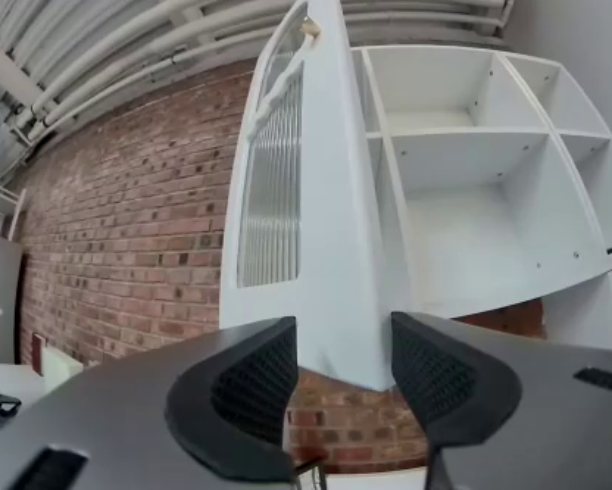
Input: How far is the spot at (472, 172) to the open shelves at (467, 199), in centimetres? Leave out the unit.
Output: 8.8
Input: Find the distance between the spot at (412, 317) and the spot at (234, 169). Report lengths in centimetres. Leave out the unit.
Output: 37.2
Input: Which is the more faraway one, the spot at (472, 172) or the spot at (174, 334)?
Output: spot at (174, 334)
Input: Find which of the spot at (412, 317) and the open shelves at (467, 199) lies farther from the camera.
Output: open shelves at (467, 199)
